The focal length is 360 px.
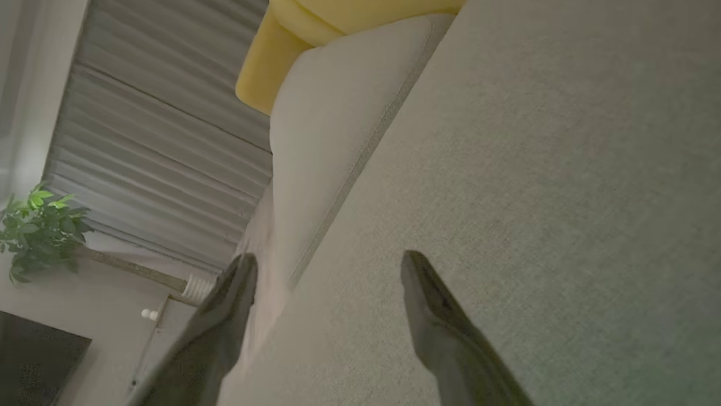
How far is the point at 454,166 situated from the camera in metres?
0.257

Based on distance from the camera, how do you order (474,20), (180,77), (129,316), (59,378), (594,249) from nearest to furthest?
(594,249) → (474,20) → (59,378) → (129,316) → (180,77)

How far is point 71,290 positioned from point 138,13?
2.468 metres

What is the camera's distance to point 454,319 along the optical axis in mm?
80

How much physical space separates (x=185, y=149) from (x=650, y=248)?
3930 mm

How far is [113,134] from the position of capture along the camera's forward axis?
335.0cm

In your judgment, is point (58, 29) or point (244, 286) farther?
point (58, 29)

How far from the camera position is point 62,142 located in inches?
128.76

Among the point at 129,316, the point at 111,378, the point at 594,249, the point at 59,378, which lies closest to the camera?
the point at 594,249

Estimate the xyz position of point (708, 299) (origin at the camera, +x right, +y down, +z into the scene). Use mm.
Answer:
(109, 30, 117)

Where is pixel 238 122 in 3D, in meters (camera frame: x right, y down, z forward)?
(-1.214, -0.797, 3.579)

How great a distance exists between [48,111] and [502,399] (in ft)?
14.091

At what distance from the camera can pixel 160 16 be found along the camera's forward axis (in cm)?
313.6

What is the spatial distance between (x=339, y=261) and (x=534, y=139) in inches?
7.97

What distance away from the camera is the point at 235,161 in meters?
3.701

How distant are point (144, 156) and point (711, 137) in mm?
4084

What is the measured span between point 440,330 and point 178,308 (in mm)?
3302

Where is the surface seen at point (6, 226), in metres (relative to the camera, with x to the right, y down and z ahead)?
(-2.885, 0.175, 2.615)

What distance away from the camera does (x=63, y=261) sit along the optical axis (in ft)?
9.352

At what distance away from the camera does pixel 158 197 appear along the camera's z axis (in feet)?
11.963

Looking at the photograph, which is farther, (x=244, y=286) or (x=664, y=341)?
(x=664, y=341)

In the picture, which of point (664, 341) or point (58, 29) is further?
point (58, 29)

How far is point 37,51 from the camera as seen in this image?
2.920 metres
